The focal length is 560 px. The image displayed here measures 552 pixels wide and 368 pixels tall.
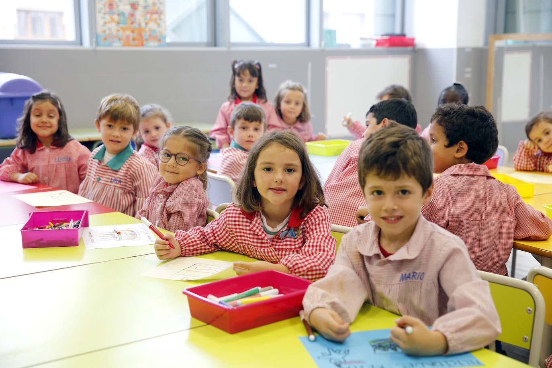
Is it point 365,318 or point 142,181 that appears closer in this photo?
point 365,318

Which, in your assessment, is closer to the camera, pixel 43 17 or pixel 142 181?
pixel 142 181

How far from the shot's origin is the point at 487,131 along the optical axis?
2086 mm

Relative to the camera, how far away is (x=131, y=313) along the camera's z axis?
1359 millimetres

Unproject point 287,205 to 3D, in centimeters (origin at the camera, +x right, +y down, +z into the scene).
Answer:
(4, 7, 186)

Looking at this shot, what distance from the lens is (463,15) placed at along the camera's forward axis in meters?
6.94

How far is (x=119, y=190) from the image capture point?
287 centimetres

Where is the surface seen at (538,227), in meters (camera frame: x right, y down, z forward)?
(0.94, 0.16, 2.00)

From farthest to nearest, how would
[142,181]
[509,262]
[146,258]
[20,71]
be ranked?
[20,71]
[509,262]
[142,181]
[146,258]

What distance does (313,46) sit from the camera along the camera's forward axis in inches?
270

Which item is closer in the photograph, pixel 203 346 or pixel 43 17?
pixel 203 346

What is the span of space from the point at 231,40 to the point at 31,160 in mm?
3540

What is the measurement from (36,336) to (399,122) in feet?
6.80

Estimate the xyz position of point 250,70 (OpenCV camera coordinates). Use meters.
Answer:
(-0.22, -0.98, 4.84)

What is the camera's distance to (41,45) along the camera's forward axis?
5.28 metres

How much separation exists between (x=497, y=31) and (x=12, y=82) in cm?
592

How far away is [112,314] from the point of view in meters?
1.36

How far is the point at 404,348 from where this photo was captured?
1.09 m

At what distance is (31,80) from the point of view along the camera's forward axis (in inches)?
167

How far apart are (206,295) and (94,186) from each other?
5.86 ft

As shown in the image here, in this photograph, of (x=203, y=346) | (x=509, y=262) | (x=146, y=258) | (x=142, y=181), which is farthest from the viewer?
(x=509, y=262)

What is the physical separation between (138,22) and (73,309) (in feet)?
15.4

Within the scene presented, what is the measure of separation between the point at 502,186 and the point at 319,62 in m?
4.97
